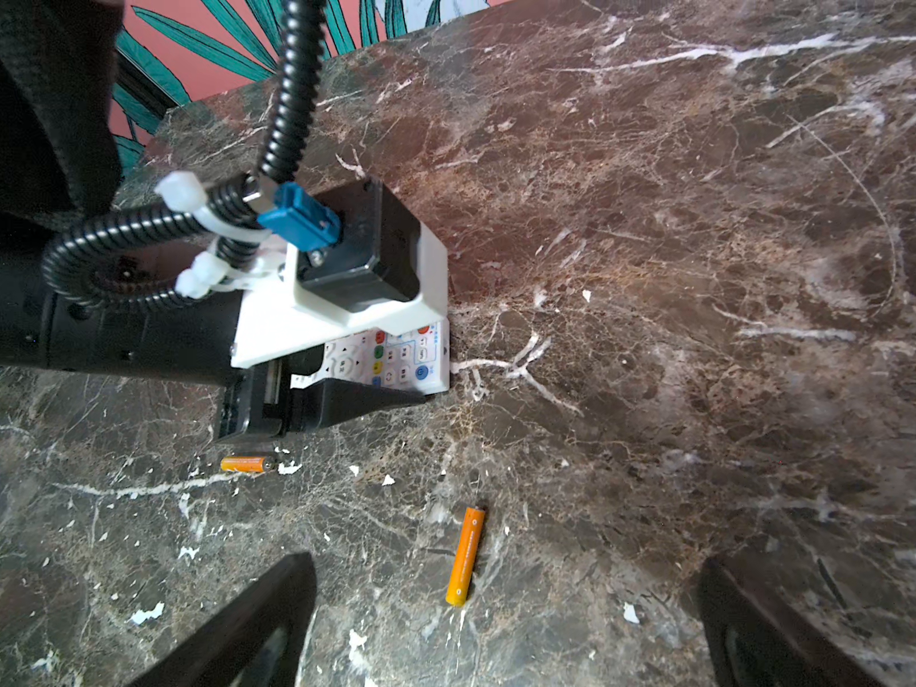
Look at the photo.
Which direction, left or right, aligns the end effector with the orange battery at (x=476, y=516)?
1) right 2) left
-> 2
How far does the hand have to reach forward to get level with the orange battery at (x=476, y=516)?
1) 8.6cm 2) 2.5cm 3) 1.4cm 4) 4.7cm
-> 1
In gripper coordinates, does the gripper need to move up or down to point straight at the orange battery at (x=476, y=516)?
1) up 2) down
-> 2
